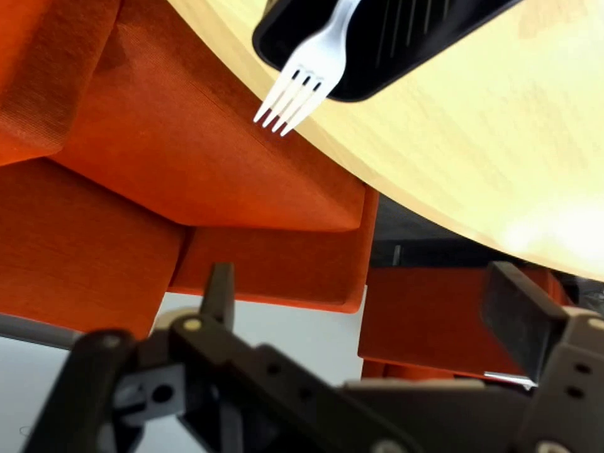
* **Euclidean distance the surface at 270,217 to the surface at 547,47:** 766 mm.
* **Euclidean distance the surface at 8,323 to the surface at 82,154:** 1296 mm.
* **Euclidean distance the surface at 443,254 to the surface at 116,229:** 1720 mm.
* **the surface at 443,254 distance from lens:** 2385 mm.
